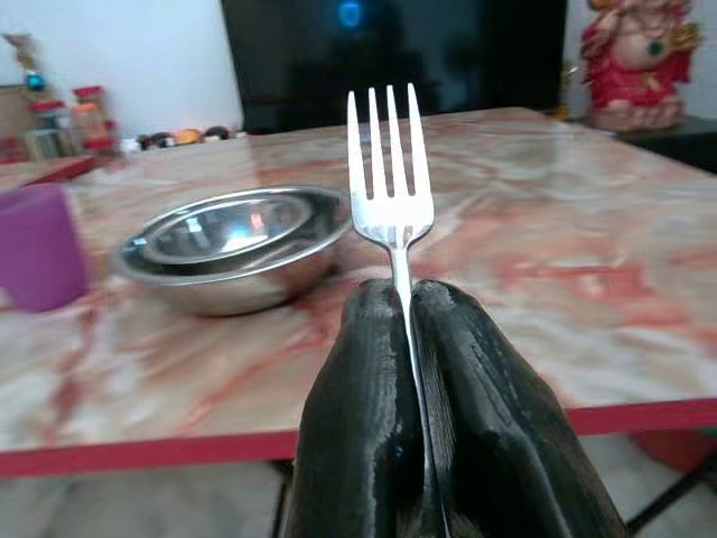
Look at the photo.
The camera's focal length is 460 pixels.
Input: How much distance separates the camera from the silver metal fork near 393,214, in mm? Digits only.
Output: 127
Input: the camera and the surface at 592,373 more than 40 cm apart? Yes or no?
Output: no
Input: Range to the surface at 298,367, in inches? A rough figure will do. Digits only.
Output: 10
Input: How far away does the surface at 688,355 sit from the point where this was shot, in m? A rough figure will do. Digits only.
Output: 0.22
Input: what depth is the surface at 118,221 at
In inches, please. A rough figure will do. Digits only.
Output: 21
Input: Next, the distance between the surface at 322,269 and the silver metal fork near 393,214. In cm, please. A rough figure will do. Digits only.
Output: 18
